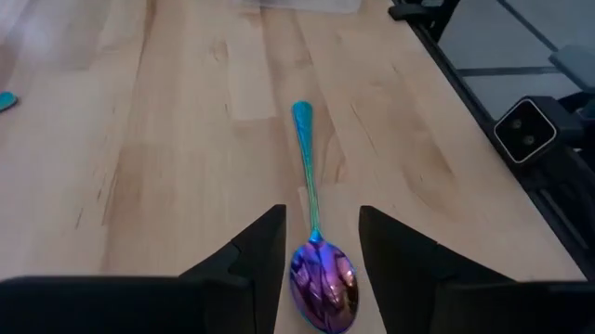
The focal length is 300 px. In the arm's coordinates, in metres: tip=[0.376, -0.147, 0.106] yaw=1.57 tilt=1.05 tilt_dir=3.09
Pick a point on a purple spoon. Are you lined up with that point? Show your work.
Purple spoon: pixel (323, 282)
Where the gripper would land if lowered straight down: (304, 294)
Error right in the image ≈ 0.011 m
Error up in the image ≈ 0.007 m
Image right, in the arm's axes = (cos(yaw), sin(yaw)) = (cos(1.57), sin(1.57)) = (0.001, 1.000)
Image up, in the arm's axes = (-sin(yaw), cos(yaw)) = (-1.000, 0.001)
Move = error right × image right + error up × image up = 0.011 × (0.001, 1.000) + 0.007 × (-1.000, 0.001) = (-0.007, 0.011) m
Goal = tip + move = (0.376, -0.147) + (-0.007, 0.011) = (0.369, -0.136) m
Length of the move = √((-0.007)² + 0.011²) = 0.013 m
Lined up (within 0.02 m)? 0.013 < 0.02, so yes
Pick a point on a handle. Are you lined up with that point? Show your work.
Handle: pixel (302, 107)
Where the gripper would land if lowered straight down: (304, 294)
Error right in the image ≈ 0.001 m
Error up in the image ≈ 0.178 m
Image right, in the arm's axes = (cos(yaw), sin(yaw)) = (cos(1.57), sin(1.57)) = (0.001, 1.000)
Image up, in the arm's axes = (-sin(yaw), cos(yaw)) = (-1.000, 0.001)
Move = error right × image right + error up × image up = 0.001 × (0.001, 1.000) + 0.178 × (-1.000, 0.001) = (-0.178, 0.001) m
Goal = tip + move = (0.376, -0.147) + (-0.178, 0.001) = (0.198, -0.146) m
Length of the move = √((-0.178)² + 0.001²) = 0.178 m
Lined up (within 0.02 m)? 0.178 ≥ 0.02, so no
